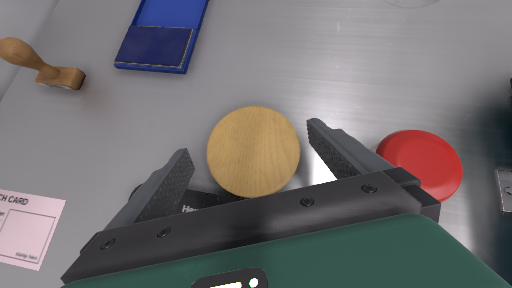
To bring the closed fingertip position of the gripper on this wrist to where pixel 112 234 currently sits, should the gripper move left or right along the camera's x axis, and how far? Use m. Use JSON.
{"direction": "left", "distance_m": 0.047}

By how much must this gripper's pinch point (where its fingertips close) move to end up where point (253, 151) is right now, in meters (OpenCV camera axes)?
(0.004, 0.006, 0.022)

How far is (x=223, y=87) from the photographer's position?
26.4 cm

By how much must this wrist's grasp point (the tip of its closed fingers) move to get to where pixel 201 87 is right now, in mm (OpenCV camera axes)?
(-66, -77, 83)

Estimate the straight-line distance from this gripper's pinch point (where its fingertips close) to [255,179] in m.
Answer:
0.037

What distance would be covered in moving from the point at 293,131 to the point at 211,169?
0.094m

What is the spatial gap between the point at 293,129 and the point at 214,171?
93 millimetres

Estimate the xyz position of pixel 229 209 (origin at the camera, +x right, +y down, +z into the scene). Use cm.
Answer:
(-1.0, 2.4, 7.2)

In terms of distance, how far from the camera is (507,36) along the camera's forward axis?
240 mm

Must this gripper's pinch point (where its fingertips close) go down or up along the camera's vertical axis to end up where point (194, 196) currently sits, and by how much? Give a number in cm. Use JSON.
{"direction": "down", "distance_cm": 5.3}

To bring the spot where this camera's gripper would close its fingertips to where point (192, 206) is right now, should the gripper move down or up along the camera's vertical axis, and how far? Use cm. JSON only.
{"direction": "down", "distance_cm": 6.3}

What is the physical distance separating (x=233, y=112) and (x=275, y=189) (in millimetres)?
95

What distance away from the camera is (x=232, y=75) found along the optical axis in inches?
10.56

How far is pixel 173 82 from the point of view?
27.6 centimetres

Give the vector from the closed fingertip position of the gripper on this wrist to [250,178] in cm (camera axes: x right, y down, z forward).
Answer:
(0.1, 3.3, 1.4)

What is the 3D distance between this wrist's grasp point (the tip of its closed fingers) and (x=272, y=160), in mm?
33

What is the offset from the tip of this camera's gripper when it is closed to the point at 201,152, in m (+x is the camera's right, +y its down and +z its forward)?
(-0.059, 0.009, 0.055)

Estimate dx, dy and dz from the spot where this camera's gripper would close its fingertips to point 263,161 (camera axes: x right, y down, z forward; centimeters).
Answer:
(1.4, 1.6, 1.7)

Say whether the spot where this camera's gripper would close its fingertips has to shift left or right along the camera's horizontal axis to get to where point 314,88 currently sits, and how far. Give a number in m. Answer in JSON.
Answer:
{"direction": "right", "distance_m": 0.080}

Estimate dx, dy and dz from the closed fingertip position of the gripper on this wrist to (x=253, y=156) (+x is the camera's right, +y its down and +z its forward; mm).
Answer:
(4, 11, 20)
